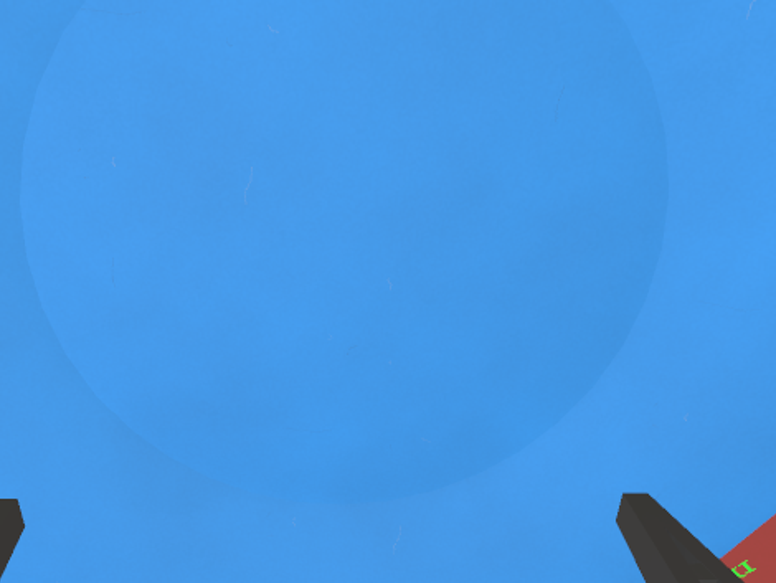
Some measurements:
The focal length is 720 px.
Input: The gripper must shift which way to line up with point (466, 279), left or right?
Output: Right.
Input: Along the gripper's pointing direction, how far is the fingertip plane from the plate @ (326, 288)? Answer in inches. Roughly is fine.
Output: 2 inches.
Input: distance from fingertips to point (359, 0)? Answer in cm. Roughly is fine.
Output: 9 centimetres.
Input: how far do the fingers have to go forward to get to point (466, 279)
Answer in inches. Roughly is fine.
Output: 2 inches.
